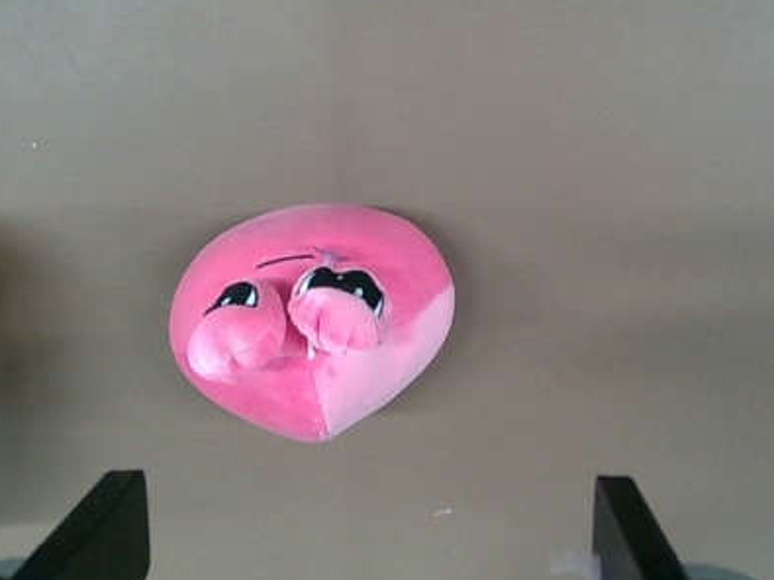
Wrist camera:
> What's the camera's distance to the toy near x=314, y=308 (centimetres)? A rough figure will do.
39
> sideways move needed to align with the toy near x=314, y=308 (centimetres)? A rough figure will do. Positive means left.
5
